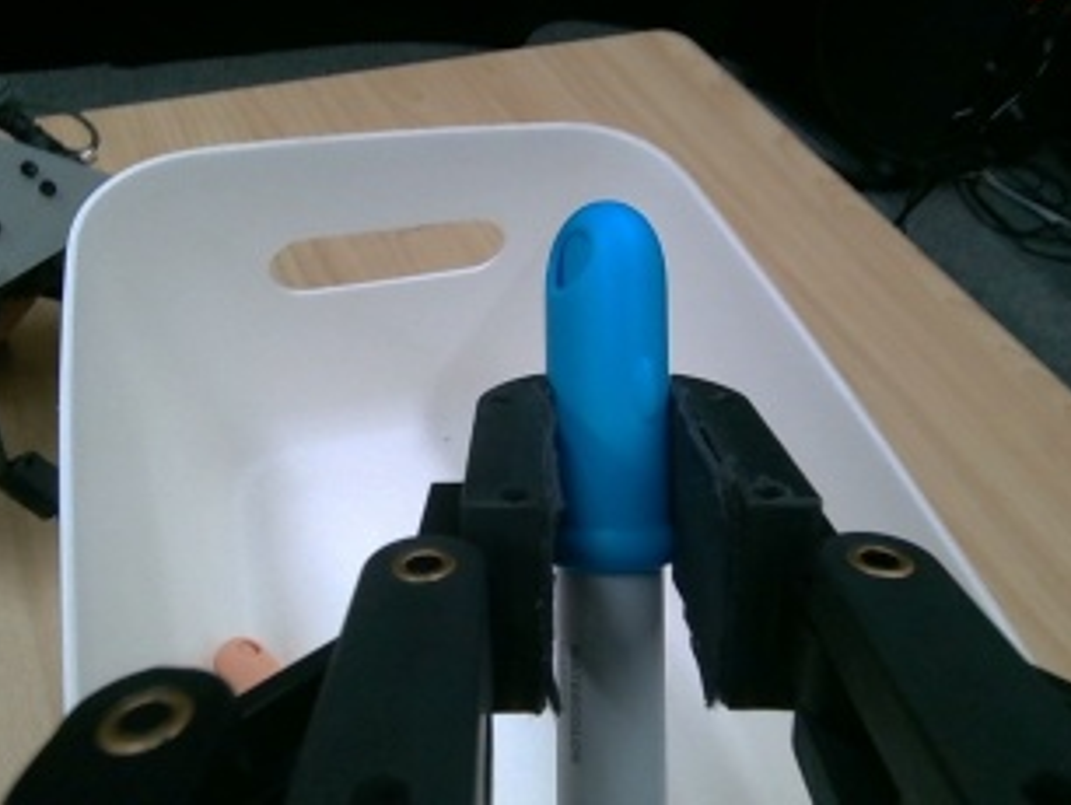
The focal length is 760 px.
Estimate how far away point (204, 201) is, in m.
0.217
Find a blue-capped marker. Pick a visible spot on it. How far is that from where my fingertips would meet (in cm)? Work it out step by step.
Where the fingertips would meet: pixel (605, 429), depth ≈ 11.2 cm
Blue-capped marker: pixel (603, 271), depth ≈ 9.8 cm
Ahead = object depth - fingertip depth = 9.8 - 11.2 = -1.4 cm
Right of the fingertips ≈ -0.1 cm
Down from the fingertips ≈ -2.1 cm
Distance = √(ahead² + right² + down²) = √((-1.4)² + (-0.1)² + (-2.1)²) = 2.5 cm
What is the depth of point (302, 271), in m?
0.386
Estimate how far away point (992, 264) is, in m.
1.550
